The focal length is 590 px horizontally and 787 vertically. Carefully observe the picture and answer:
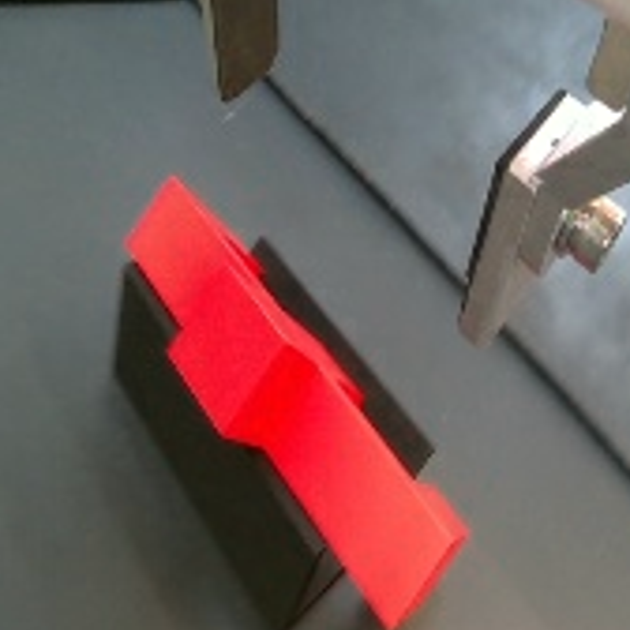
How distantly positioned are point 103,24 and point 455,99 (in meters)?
0.278

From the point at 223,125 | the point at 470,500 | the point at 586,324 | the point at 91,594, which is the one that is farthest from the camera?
the point at 223,125

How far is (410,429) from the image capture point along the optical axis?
262 mm

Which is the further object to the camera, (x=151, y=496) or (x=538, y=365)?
(x=538, y=365)

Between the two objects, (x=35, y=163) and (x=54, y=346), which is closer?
(x=54, y=346)

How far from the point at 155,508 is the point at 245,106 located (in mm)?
284

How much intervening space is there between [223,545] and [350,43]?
13.47 inches

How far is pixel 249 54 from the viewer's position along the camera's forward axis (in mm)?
156

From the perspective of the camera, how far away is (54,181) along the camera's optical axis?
333 millimetres

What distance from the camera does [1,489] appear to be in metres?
0.223

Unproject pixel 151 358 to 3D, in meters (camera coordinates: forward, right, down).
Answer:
(0.242, -0.067, 0.013)

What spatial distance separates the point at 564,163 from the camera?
9.9 centimetres

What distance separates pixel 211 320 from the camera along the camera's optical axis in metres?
0.190

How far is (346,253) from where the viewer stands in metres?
0.389

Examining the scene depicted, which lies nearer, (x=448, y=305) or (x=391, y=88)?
(x=448, y=305)

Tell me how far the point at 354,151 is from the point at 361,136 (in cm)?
1.1

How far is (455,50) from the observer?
444 mm

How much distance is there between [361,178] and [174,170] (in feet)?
0.473

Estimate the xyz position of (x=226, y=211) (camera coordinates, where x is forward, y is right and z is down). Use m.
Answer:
(0.372, -0.056, -0.049)

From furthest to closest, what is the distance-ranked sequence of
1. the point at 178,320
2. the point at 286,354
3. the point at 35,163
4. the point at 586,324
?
1. the point at 586,324
2. the point at 35,163
3. the point at 178,320
4. the point at 286,354

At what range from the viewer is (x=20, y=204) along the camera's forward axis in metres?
0.313

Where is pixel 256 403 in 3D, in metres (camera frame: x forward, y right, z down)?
(0.188, -0.019, 0.021)

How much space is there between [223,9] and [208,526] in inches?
6.22
